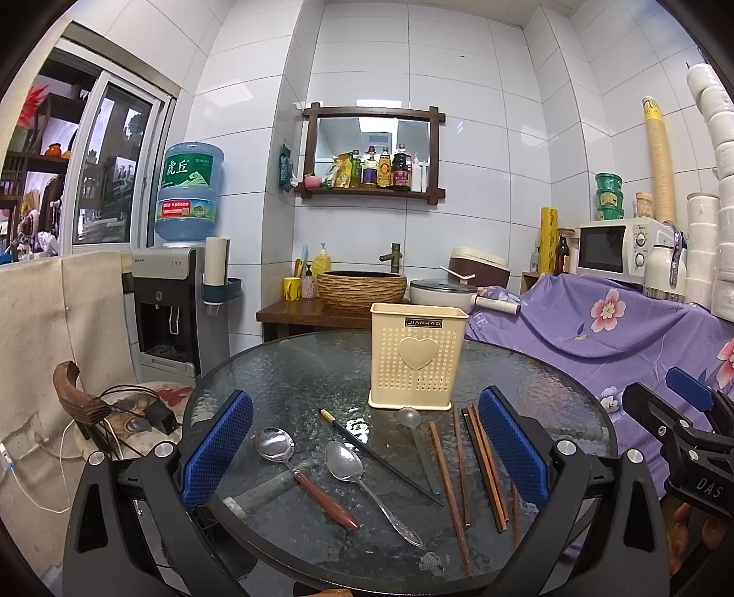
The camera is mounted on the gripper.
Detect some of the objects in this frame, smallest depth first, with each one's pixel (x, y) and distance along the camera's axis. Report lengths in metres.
1. wooden chopstick: [459, 528]; 0.189 m
2. wooden chopstick: [487, 479]; 0.253 m
3. metal spoon: [344, 464]; 0.266 m
4. metal spoon: [274, 444]; 0.288 m
5. metal spoon: [409, 417]; 0.377 m
6. cream plastic basket: [416, 350]; 0.398 m
7. blue water bottle: [188, 194]; 0.807 m
8. black water dispenser: [181, 339]; 0.868 m
9. woven brown basin: [353, 290]; 1.046 m
10. yellow mug: [291, 286]; 1.301 m
11. wood framed mirror: [333, 132]; 1.328 m

